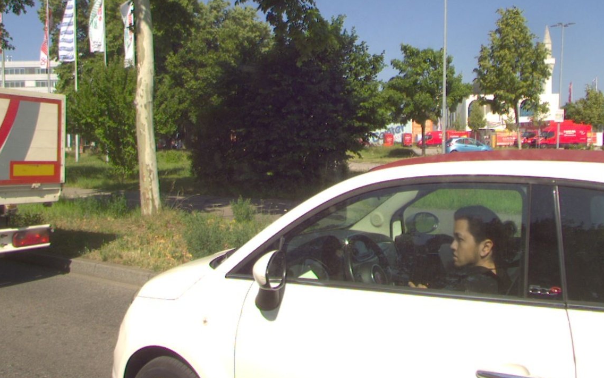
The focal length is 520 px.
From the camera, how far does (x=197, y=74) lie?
27343 millimetres

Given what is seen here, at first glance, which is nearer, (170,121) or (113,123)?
(113,123)

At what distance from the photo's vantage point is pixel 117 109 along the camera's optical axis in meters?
20.4

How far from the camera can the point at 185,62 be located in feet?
90.9

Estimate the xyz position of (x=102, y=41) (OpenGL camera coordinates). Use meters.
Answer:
(-12.44, 8.86, -31.97)

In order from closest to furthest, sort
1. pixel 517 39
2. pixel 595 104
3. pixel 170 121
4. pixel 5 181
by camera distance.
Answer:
pixel 5 181, pixel 517 39, pixel 170 121, pixel 595 104

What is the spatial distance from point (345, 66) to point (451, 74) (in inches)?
854

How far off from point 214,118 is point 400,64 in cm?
2178

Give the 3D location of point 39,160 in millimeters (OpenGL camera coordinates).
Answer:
(-3219, 332, -6363)

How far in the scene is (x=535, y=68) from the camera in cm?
1920

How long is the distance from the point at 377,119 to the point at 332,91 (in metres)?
1.63

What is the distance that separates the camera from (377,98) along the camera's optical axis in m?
16.3

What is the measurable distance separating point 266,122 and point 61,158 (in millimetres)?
8597

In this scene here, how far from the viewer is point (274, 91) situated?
15544mm

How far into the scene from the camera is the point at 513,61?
19201 millimetres

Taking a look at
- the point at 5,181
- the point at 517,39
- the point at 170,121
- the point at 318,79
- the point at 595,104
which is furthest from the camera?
the point at 595,104

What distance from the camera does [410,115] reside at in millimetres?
36924

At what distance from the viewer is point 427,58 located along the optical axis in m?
35.4

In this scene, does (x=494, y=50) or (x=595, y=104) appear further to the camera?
(x=595, y=104)

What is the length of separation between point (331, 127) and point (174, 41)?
543 centimetres

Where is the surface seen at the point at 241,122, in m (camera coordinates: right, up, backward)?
(-1.80, 1.93, -15.62)

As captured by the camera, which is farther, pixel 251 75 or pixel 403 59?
pixel 403 59

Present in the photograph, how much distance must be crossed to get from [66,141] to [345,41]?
10.9 m
